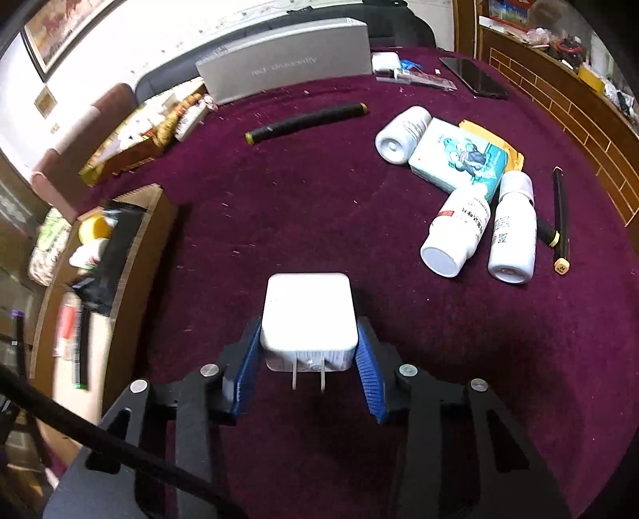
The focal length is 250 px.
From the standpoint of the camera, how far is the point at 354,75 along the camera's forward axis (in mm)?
317

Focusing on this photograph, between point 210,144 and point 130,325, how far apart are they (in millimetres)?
254

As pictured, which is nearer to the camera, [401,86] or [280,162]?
[280,162]

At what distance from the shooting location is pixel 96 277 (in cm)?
15.1

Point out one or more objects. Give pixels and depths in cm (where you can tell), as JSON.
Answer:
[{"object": "grey box", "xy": [288, 64], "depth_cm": 30.1}, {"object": "teal tissue pack", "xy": [459, 160], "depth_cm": 15.2}, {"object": "phone", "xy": [473, 78]}, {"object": "white charger plug", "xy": [310, 311], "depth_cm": 12.1}]

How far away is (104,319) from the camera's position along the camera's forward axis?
0.603 feet

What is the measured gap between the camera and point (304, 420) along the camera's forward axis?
12.2 centimetres

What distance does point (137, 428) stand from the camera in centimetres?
4.4

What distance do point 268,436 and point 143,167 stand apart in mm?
415

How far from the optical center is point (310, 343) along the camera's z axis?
0.11 meters

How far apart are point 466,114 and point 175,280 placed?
382 millimetres

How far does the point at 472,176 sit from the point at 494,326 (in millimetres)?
108

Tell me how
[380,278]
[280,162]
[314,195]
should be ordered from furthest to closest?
[280,162] → [314,195] → [380,278]

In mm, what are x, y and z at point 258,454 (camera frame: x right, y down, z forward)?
(-30, 116, 115)

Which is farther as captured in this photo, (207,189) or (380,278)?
(207,189)

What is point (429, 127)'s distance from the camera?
170 millimetres

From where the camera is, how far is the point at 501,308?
0.12 metres

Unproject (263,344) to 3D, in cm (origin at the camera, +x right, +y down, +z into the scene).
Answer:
(-2.0, 3.7, 10.7)
